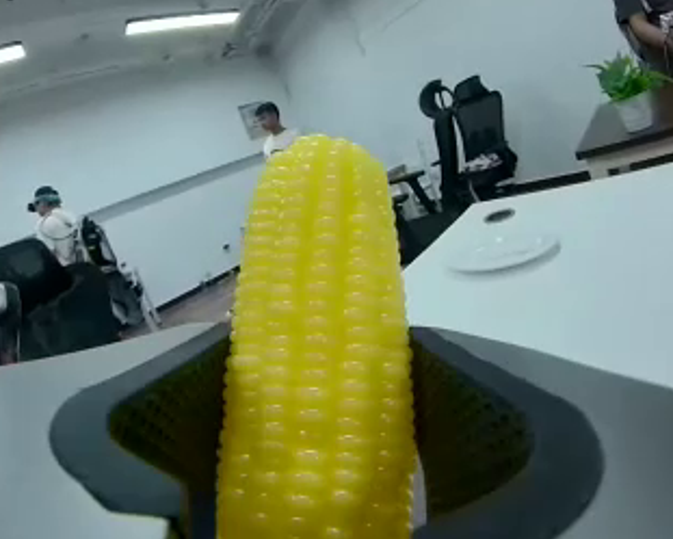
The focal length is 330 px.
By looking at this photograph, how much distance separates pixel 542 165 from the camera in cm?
262.1

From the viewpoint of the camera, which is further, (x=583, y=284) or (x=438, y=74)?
(x=438, y=74)

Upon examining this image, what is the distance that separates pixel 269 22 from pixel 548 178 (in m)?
4.170

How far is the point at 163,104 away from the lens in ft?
12.007

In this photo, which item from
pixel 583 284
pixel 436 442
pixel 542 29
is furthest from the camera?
pixel 542 29

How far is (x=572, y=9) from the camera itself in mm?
1682

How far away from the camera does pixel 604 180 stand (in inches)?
20.88

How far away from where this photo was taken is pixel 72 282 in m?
0.761

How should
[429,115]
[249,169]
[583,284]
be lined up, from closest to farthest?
[583,284]
[429,115]
[249,169]

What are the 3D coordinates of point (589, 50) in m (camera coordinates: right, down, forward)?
(2.007, -1.509, 1.794)

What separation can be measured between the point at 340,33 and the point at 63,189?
12.949ft

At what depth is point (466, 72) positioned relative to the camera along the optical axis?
8.557 ft

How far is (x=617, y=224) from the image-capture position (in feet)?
1.295

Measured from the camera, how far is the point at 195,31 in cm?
323.9

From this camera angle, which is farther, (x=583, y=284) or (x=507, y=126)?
(x=507, y=126)

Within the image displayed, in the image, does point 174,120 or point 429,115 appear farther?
point 174,120

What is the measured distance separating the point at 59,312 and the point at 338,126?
410.2 cm

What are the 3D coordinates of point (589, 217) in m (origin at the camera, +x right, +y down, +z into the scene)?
(0.401, -0.058, 0.453)

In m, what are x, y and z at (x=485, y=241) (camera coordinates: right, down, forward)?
(0.261, -0.040, 0.556)

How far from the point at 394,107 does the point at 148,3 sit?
2948 millimetres

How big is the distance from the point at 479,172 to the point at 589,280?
8.001 feet

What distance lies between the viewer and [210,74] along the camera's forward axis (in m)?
3.945

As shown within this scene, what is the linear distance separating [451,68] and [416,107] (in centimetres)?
60.2
